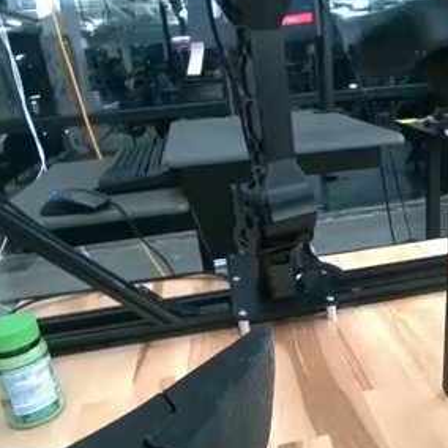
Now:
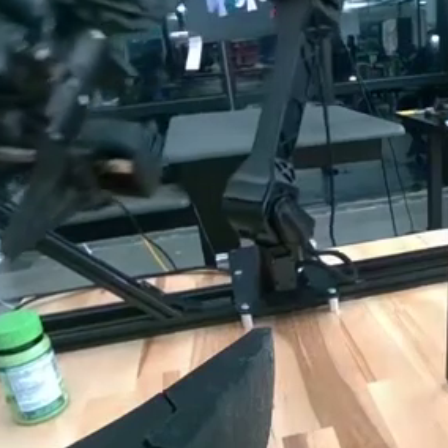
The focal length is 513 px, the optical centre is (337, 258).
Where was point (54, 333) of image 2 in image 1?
[51, 337]
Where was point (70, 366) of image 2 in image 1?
[66, 370]
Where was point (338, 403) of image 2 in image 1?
[334, 411]
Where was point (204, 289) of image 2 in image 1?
[202, 294]
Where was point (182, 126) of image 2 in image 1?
[182, 131]
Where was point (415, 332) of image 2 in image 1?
[412, 341]
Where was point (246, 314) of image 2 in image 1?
[244, 320]
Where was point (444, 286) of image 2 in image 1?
[441, 295]
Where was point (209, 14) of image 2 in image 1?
[212, 20]
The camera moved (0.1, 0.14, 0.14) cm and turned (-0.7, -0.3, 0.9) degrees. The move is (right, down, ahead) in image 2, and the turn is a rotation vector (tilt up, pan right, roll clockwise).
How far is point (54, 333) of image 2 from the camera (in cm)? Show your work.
Match in image 1: (51, 337)
Lens distortion: small
With the camera's turn undone = (51, 337) rotated by (0.7, 0.3, -0.9) degrees = (56, 335)
Shift in x = 56 − 54 = 2 px, too small to triangulate
Depth by eye ≈ 58.0 cm
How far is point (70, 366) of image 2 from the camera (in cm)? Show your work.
Match in image 1: (66, 370)
Lens distortion: small
With the camera's turn undone = (66, 370) rotated by (0.7, 0.3, -0.9) degrees = (72, 367)
Shift in x = 72 − 70 = 2 px, too small to triangulate
Depth by eye ≈ 54.1 cm
